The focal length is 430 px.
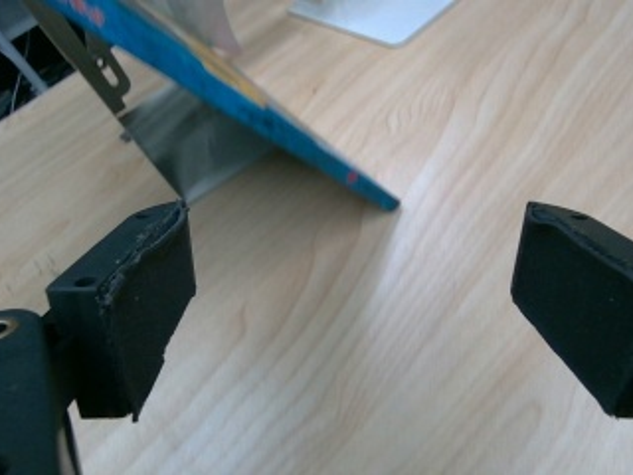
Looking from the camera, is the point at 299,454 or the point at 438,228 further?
the point at 438,228

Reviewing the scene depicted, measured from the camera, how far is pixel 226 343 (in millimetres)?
215

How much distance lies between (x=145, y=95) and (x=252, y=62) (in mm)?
96

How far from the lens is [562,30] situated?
295mm

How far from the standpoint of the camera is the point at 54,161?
342 mm

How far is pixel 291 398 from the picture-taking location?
7.53 inches

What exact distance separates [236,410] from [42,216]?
21.4 cm

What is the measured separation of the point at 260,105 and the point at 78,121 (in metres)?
0.285

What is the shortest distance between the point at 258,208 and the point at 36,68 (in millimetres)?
1995

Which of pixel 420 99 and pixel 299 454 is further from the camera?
pixel 420 99

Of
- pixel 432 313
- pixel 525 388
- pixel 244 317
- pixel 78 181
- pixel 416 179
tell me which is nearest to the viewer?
pixel 525 388

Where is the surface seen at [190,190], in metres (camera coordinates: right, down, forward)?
(-0.082, -0.030, 0.282)

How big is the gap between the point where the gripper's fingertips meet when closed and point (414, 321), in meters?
0.101

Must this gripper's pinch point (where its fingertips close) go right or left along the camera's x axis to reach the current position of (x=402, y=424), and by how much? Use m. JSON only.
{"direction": "right", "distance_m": 0.023}

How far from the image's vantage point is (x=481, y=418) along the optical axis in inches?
6.68

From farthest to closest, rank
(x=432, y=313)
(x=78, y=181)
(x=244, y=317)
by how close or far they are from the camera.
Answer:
(x=78, y=181) > (x=244, y=317) > (x=432, y=313)

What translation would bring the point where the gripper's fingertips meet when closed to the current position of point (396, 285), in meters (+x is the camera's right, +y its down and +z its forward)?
(0.028, 0.022, 0.100)

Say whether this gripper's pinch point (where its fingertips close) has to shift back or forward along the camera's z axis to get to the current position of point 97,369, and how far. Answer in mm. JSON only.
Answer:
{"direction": "back", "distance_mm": 40}

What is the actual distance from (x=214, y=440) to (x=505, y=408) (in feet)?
0.405

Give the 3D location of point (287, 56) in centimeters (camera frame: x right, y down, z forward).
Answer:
(-2.3, -14.9, 35.3)

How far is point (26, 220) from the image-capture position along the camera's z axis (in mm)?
306

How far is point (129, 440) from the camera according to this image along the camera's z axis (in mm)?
197

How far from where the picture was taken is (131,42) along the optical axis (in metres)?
0.114

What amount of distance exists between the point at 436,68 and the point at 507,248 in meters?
0.156

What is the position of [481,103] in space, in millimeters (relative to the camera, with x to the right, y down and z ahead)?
(105, -85, 271)

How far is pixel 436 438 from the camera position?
0.169m
